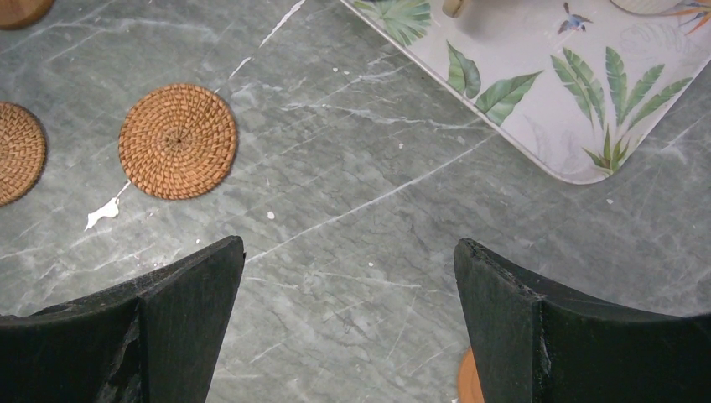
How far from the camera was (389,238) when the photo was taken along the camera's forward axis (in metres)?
0.32

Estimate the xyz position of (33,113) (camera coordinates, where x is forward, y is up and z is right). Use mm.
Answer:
(335, 80, -306)

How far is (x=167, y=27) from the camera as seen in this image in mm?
342

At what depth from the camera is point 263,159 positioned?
1.074 feet

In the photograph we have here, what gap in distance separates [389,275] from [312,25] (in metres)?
0.24

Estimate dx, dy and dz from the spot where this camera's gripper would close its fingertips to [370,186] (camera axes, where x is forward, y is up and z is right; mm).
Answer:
(175, 30, 13)

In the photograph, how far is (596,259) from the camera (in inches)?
12.39

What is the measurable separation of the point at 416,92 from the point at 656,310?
28.2cm

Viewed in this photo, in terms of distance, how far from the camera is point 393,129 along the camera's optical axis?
0.33 meters

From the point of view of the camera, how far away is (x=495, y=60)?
1.075 feet

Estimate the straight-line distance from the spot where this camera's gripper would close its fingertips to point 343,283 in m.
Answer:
0.17

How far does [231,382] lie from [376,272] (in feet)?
0.51

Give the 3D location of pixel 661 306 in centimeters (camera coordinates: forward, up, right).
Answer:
(31.0, -9.2, 25.8)

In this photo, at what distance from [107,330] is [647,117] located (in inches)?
15.61

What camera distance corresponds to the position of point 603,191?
12.62 inches

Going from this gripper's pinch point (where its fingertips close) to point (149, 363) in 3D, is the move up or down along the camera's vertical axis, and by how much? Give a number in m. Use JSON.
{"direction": "down", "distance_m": 0.020}

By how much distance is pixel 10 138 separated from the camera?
32.8 centimetres

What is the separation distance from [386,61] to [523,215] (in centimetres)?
18.5

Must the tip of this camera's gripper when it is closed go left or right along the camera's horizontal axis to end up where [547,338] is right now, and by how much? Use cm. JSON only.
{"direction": "right", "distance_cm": 4.4}

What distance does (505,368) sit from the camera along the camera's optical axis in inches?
3.82

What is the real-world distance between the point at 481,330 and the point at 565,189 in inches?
10.09

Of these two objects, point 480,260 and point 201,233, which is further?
point 201,233

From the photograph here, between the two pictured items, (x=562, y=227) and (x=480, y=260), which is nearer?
(x=480, y=260)

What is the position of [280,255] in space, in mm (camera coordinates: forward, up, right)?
(319, -49, -71)

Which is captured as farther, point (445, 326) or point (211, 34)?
point (211, 34)
